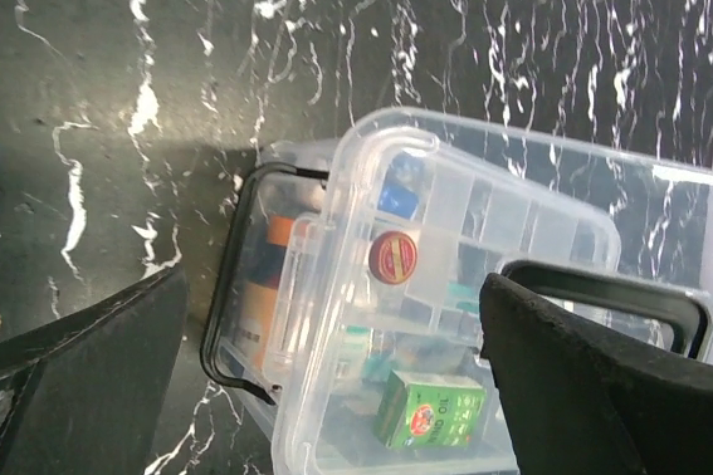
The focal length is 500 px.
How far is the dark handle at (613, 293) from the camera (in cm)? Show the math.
True size ≈ 6.5 cm
Edge pixels: (542, 263), (707, 334)
Apparent size = √((707 - 542)² + (334 - 263)²) = 180 px
Distance = focal length × true size / apparent size = 500 × 6.5 / 180 = 18.1 cm
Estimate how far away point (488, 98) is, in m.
0.416
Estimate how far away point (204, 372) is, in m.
0.310
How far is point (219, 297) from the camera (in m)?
0.309
